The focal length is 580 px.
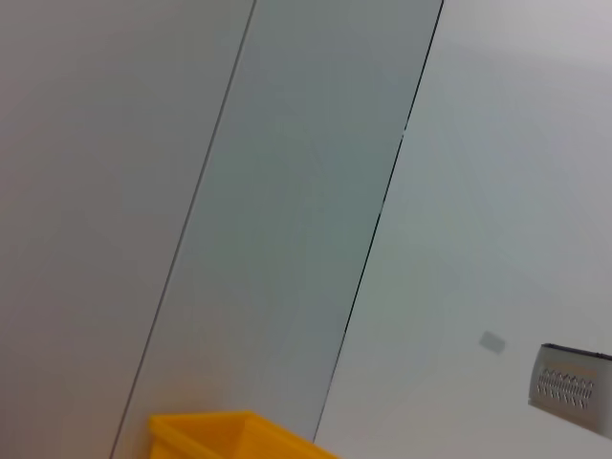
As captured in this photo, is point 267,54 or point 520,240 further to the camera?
point 520,240

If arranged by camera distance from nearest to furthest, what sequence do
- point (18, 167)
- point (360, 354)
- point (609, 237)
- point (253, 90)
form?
point (18, 167) → point (253, 90) → point (609, 237) → point (360, 354)

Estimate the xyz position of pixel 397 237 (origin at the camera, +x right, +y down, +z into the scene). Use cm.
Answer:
(13.9, 0.8, 82.6)

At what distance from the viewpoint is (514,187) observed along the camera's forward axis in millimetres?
767

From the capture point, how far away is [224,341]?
1.904 ft

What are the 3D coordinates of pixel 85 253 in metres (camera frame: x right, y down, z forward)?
(-0.152, 0.015, 0.416)

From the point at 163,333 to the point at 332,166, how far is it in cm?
29.7

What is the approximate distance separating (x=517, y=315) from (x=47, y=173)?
0.580 m

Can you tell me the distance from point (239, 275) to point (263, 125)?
150 millimetres

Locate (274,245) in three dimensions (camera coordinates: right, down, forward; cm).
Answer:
(-2.6, 1.4, 62.3)

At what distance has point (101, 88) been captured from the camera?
399 millimetres

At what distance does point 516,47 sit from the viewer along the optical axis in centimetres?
80.4

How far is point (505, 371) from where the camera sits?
0.728 m

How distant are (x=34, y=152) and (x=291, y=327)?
0.395 m

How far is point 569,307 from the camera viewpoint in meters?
0.710

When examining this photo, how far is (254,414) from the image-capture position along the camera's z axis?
1.976 feet

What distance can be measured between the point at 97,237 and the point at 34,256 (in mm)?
48

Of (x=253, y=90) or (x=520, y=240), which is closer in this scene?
(x=253, y=90)

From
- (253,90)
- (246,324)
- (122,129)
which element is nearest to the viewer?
(122,129)

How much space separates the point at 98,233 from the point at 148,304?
0.278ft

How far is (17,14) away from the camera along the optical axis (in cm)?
34.0

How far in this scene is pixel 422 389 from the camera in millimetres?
770

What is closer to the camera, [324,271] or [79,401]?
[79,401]
